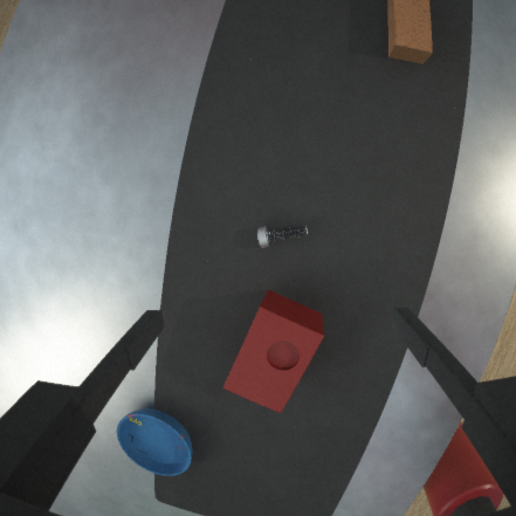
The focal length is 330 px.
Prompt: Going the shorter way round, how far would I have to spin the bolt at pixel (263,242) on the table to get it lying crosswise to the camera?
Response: 11°

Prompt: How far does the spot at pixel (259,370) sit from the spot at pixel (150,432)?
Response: 16.8 cm

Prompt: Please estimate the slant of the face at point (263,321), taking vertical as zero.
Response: 90°

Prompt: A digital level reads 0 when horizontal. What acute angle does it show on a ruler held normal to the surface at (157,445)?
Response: 90°

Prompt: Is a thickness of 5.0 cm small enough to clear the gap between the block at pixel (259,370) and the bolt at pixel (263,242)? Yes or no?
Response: No

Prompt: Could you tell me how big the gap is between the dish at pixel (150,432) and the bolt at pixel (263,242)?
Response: 18.5 cm

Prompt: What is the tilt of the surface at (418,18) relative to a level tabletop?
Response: 0°

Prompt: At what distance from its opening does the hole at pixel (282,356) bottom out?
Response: 0.4 cm

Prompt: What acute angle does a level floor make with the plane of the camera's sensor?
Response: 12°

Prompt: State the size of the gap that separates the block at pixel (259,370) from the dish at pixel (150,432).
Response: 9.1 cm

